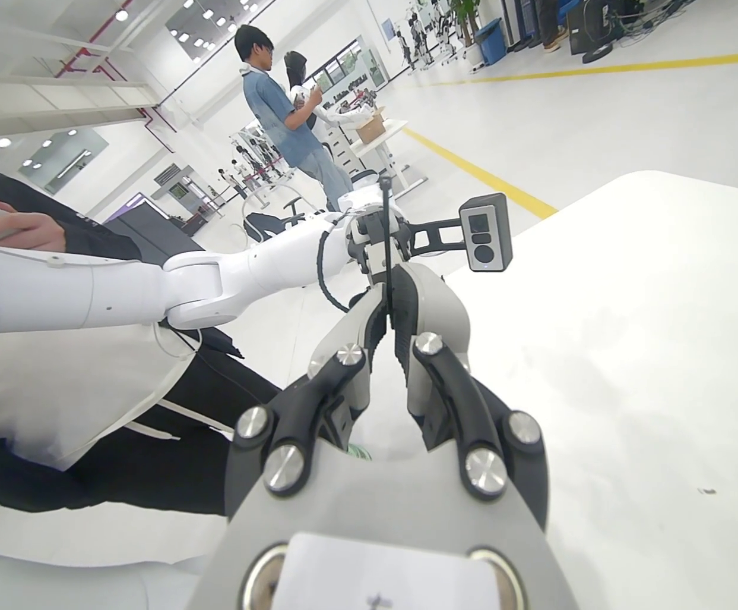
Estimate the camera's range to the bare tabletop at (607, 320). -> It's roughly 0.39 m from the lens.
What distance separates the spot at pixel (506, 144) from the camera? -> About 2.25 m.
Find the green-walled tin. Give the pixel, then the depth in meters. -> I don't see the green-walled tin anywhere in the frame.
